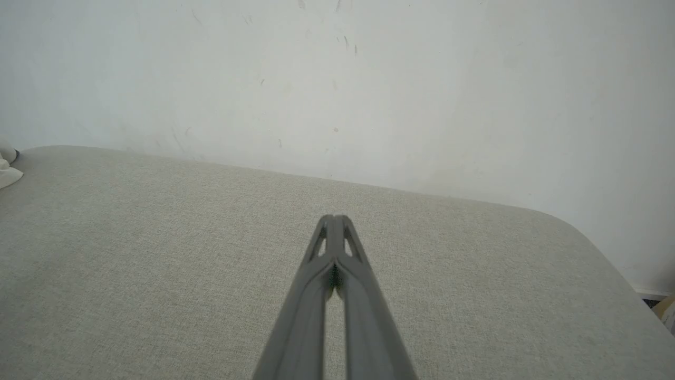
Which one is more distant from the lens: point x=449, y=189 or point x=601, y=355?
Point x=449, y=189
What distance is point x=85, y=293 from the camera at? Measure in mm.
229 millimeters
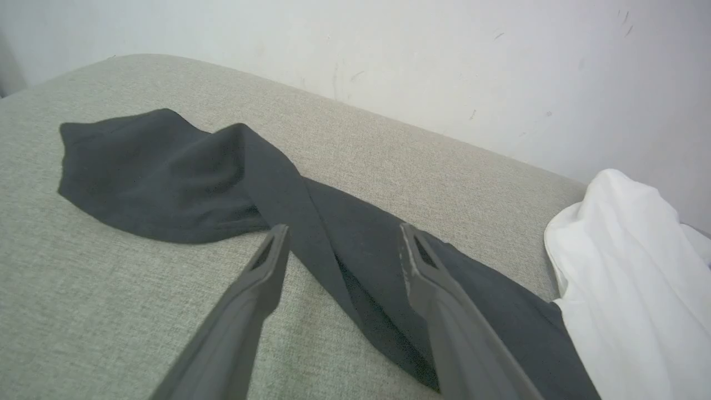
Which one is more distant from the lens: point x=414, y=200 or point x=395, y=289?
Point x=414, y=200
What distance is point x=176, y=342 from the camera at? Measure in mm.
125 millimeters
